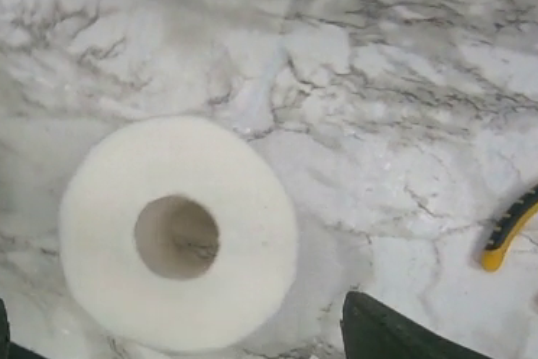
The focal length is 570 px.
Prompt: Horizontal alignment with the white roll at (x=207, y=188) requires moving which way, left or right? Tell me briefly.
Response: Looks like right.

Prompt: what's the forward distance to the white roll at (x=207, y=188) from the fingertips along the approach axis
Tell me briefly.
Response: 9.9 cm or so.

